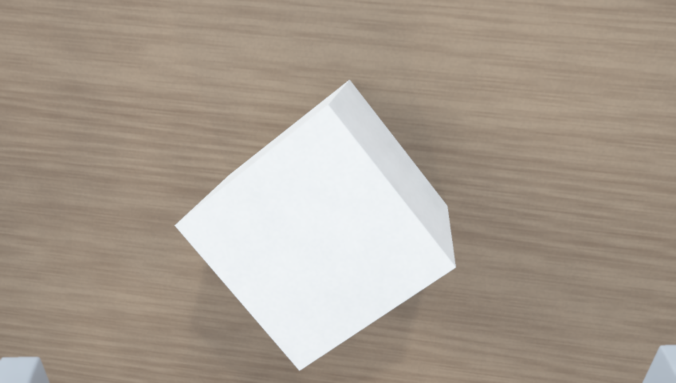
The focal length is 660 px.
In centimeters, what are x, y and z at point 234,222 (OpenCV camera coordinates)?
(-2.0, 0.6, 13.1)

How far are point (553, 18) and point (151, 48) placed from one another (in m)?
0.096

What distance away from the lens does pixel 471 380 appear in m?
0.179

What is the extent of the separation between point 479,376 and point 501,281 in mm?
28

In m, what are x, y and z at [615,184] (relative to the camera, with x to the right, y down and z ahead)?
(0.067, -0.002, 0.160)

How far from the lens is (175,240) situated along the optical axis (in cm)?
17.8

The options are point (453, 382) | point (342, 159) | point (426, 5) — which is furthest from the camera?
point (453, 382)

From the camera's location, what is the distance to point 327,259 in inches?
5.15

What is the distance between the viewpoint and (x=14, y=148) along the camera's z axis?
176mm

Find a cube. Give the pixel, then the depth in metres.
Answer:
(324, 228), 0.129 metres

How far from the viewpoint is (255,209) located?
5.10 inches

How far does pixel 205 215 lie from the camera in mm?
131

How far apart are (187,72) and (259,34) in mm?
21

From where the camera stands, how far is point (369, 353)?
0.180 meters

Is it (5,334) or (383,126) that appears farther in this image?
(5,334)

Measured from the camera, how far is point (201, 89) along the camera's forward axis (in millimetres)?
165

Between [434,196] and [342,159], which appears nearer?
[342,159]

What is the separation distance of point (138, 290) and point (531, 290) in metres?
0.106
